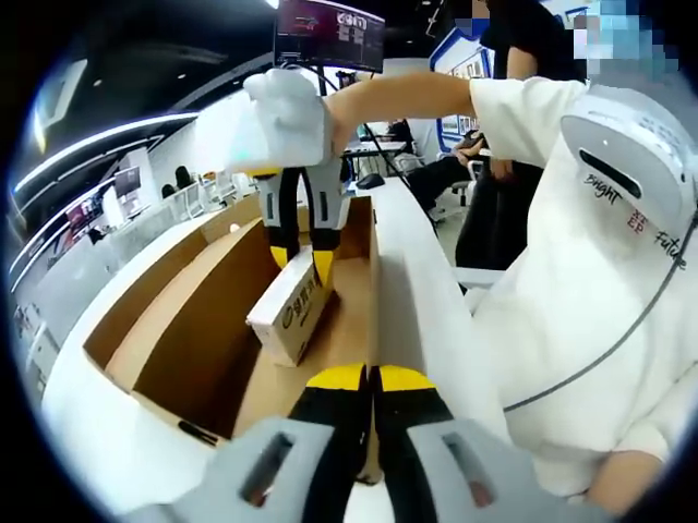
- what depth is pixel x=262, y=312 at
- 17.8 centimeters.
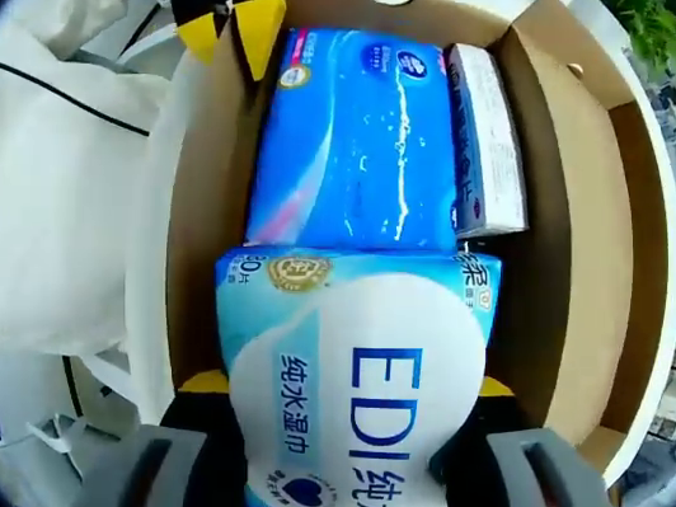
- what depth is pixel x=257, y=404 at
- 6.5 centimeters.
